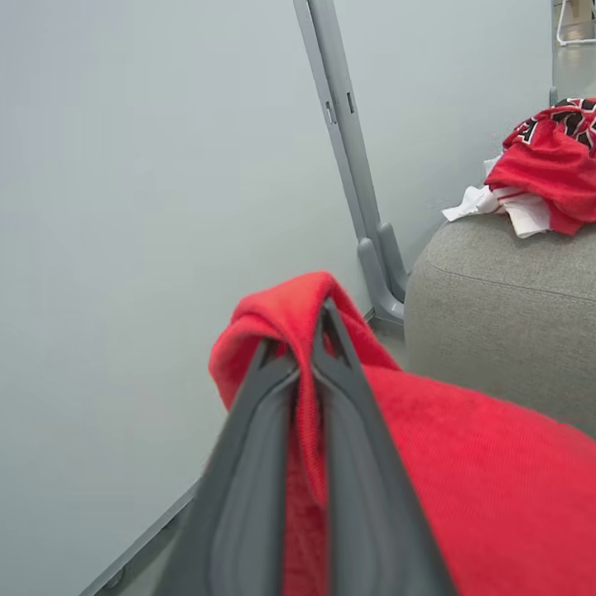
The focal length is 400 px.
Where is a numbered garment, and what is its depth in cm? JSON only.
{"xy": [570, 166], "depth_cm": 38.2}
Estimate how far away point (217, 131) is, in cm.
55.6
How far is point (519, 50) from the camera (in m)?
1.081
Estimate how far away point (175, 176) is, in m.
0.527
